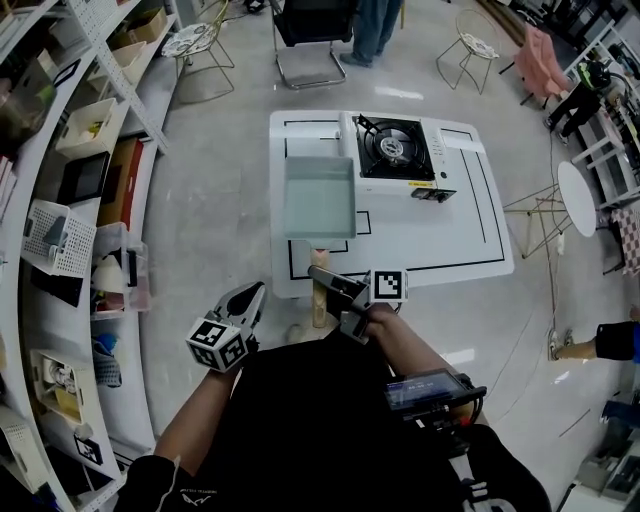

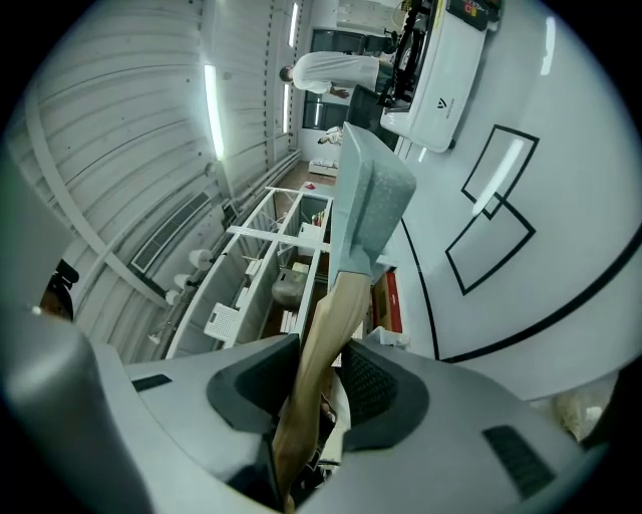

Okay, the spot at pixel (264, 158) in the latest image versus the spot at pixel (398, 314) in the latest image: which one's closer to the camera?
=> The spot at pixel (398, 314) in the latest image
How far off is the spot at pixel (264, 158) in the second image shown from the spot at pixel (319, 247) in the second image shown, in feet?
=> 10.9 feet
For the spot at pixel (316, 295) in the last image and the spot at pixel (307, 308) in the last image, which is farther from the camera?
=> The spot at pixel (316, 295) in the last image
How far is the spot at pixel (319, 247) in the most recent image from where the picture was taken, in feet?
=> 4.7 feet
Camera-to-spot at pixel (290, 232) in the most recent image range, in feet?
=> 6.2 feet
